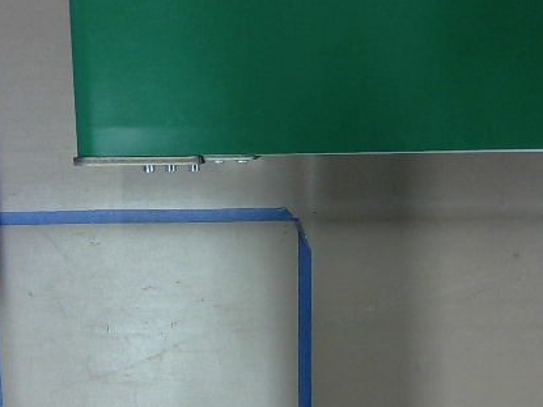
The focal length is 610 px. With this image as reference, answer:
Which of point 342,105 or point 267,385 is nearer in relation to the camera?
point 342,105

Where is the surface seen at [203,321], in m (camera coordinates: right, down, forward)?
(-0.052, 0.090, 0.462)

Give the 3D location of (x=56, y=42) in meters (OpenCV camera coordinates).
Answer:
(-0.155, -0.116, 0.441)

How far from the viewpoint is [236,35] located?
1.231 ft

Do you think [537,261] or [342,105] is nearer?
[342,105]

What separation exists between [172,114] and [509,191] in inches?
10.08

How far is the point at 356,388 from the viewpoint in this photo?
0.47 metres

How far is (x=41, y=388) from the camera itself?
0.46m

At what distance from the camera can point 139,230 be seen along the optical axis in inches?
17.89

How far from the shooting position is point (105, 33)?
1.227 ft

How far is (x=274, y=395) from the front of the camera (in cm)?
46.8

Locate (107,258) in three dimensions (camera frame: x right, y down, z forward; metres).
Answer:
(-0.123, 0.042, 0.456)

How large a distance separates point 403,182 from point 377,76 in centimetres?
10.4

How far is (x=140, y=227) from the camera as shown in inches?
17.88

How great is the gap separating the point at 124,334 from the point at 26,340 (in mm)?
76

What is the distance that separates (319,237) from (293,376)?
0.11 meters

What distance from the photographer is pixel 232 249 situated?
1.499 ft

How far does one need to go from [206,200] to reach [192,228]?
0.02 metres

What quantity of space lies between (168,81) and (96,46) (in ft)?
0.16

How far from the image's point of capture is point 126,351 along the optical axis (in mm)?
463
